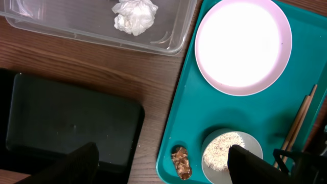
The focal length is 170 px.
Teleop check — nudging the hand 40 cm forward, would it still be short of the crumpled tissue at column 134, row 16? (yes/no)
no
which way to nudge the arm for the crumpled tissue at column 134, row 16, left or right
left
